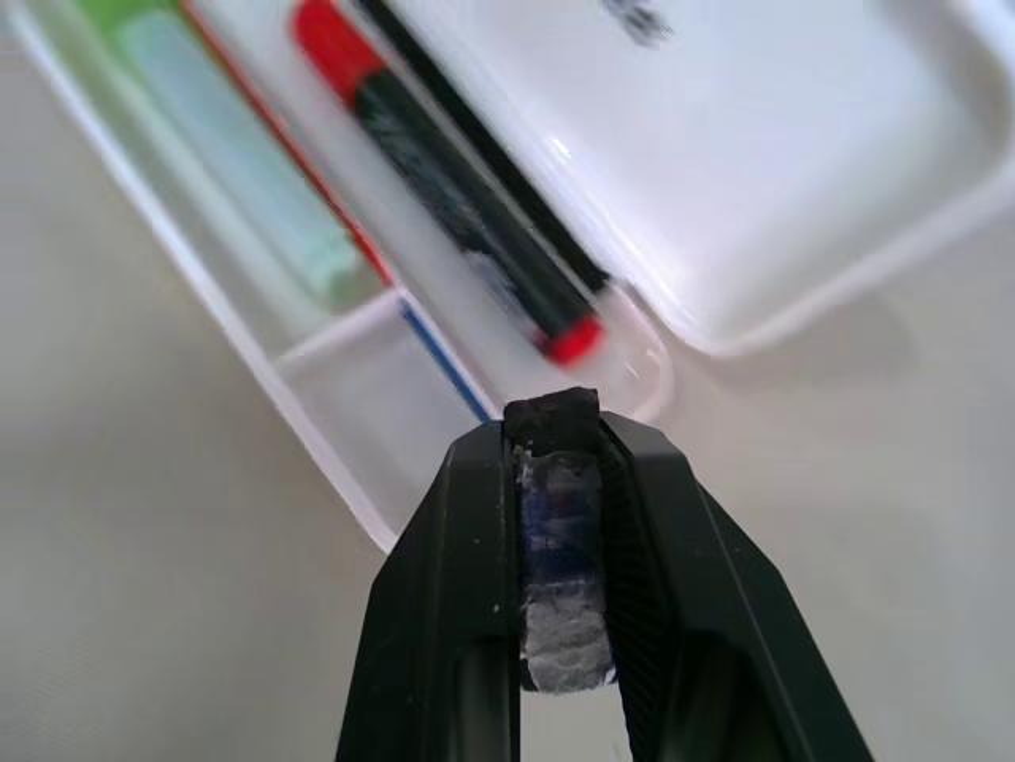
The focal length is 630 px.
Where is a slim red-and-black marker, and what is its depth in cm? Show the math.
Position in the image: (541, 297)
Edge pixels: (420, 198), (467, 159)
Apparent span = sqrt((467 - 420)^2 + (198 - 159)^2) = 61 px
Actual span: about 1.5 cm
Distance from the camera = focal length * actual span / apparent span = 630 * 1.5 / 61 = 15.5 cm
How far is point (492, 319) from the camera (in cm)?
16.4
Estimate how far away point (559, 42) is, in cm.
14.4
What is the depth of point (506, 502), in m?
0.071
